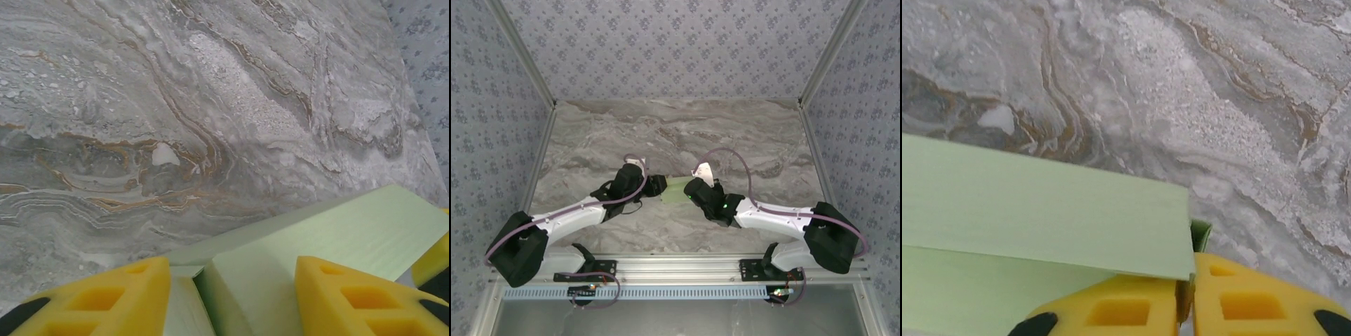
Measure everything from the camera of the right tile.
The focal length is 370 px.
Query: How far is the box seen at x=1019, y=199 displaced sideways from the gripper fingers (m)?
Result: 0.039m left
